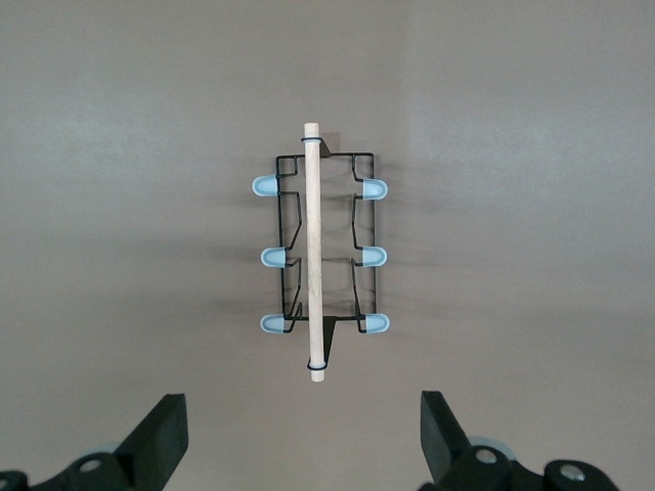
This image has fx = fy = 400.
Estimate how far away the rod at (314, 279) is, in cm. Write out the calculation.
Real size ~ 25.2 cm
Edges: (311, 123), (317, 380)
Size in the image = sqrt((317 - 311)**2 + (380 - 123)**2) = 257 px
Depth = focal length * real size / size in the image = 400 * 25.2 / 257 = 39.2 cm
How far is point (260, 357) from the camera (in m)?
0.577
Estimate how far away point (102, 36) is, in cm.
52.7
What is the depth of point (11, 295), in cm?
58.8
